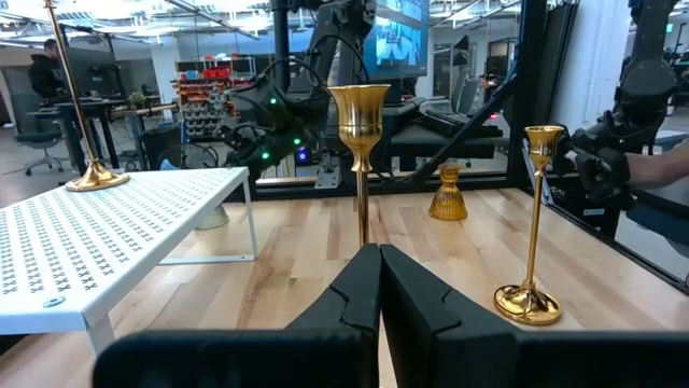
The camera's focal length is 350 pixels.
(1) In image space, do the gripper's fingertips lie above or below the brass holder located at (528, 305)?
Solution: Above
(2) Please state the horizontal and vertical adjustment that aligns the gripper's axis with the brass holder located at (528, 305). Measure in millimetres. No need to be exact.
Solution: Right 184 mm and down 182 mm
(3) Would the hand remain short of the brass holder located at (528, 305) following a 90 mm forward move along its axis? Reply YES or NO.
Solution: YES
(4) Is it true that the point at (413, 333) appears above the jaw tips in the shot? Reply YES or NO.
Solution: NO
